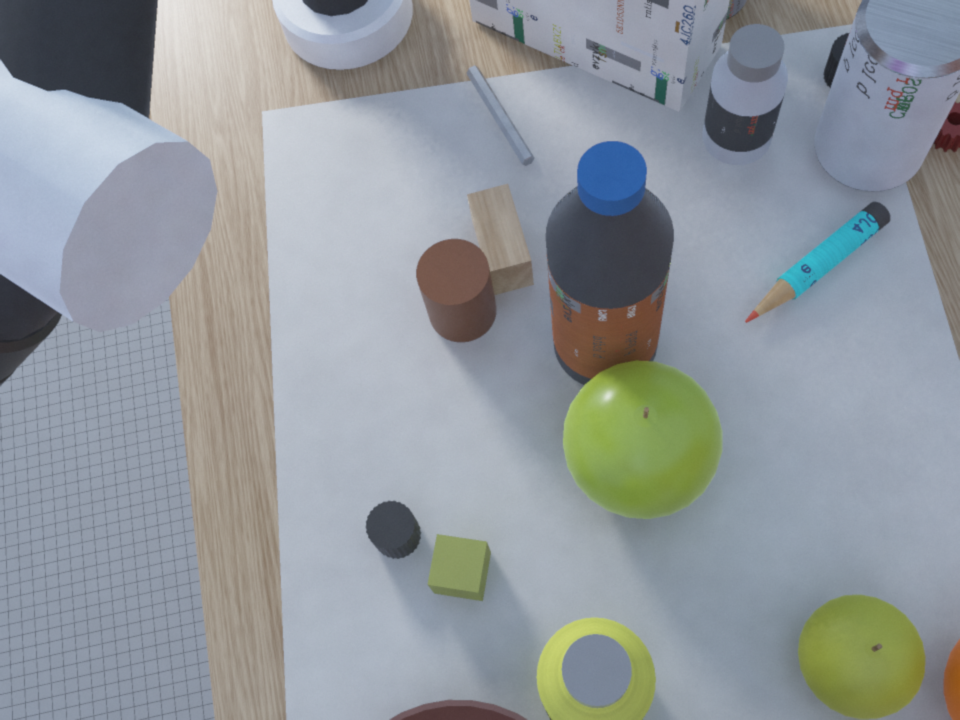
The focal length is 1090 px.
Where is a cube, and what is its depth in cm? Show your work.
Location: (459, 567)
Edges: (454, 596), (464, 538)
Apparent size = √((464 - 454)² + (596 - 538)²) = 59 px
True size ≈ 3.1 cm
Depth = focal length × true size / apparent size = 1090 × 3.1 / 59 = 57.3 cm
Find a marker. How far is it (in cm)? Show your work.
Location: (824, 257)
Edges: (745, 321), (885, 208)
Apparent size = √((885 - 745)² + (321 - 208)²) = 180 px
True size ≈ 10.9 cm
Depth = focal length × true size / apparent size = 1090 × 10.9 / 180 = 66.0 cm
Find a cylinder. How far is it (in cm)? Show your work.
Location: (457, 289)
Edges: (424, 301), (491, 279)
Apparent size = √((491 - 424)² + (301 - 279)²) = 71 px
True size ≈ 3.9 cm
Depth = focal length × true size / apparent size = 1090 × 3.9 / 71 = 59.9 cm
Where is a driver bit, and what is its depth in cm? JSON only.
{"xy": [500, 116], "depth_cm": 70.3}
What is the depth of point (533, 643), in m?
0.586
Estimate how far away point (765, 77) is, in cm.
61.2
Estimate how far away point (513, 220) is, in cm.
64.6
